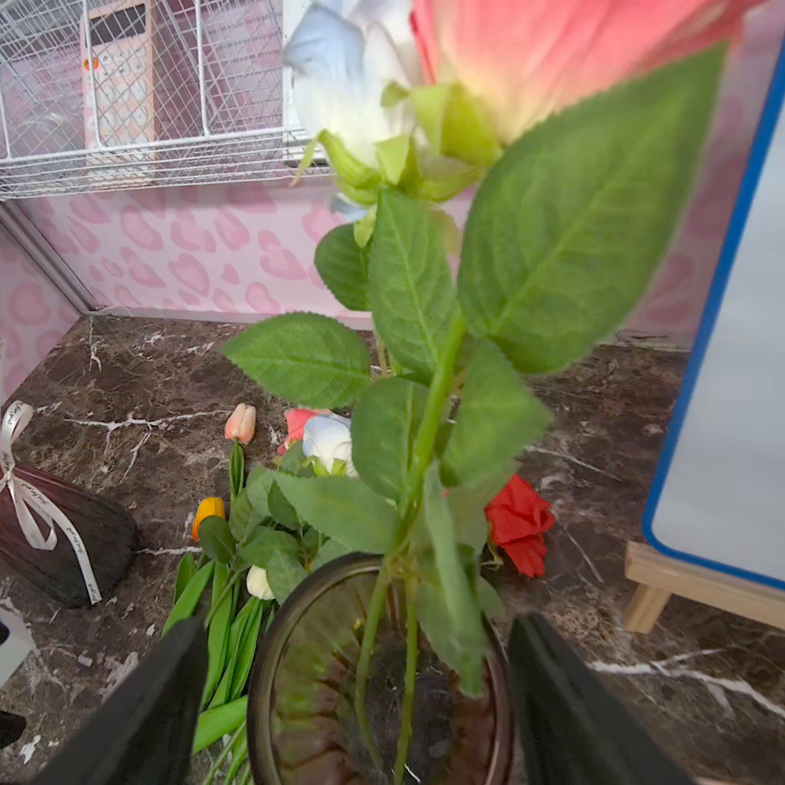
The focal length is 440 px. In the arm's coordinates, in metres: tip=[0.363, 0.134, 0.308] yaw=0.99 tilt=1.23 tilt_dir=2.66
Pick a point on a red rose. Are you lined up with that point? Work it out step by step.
Red rose: at (517, 513)
Spot straight below the gripper: (457, 776)
Gap right in the picture ≈ 0.075 m
Gap up in the picture ≈ 0.150 m
Picture right, in the arm's axes = (cos(yaw), sin(yaw)) = (cos(0.99), sin(0.99)) = (0.549, 0.836)
Picture up, in the arm's axes = (-sin(yaw), cos(yaw)) = (-0.836, 0.549)
Move = gap right × picture right + gap up × picture up = 0.075 × (0.549, 0.836) + 0.150 × (-0.836, 0.549) = (-0.084, 0.145) m
New position = tip + move = (0.363, 0.134) + (-0.084, 0.145) = (0.279, 0.279) m
Distance to move = √((-0.084)² + 0.145²) = 0.168 m
Lined up (within 0.02 m)? 0.168 ≥ 0.02, so no
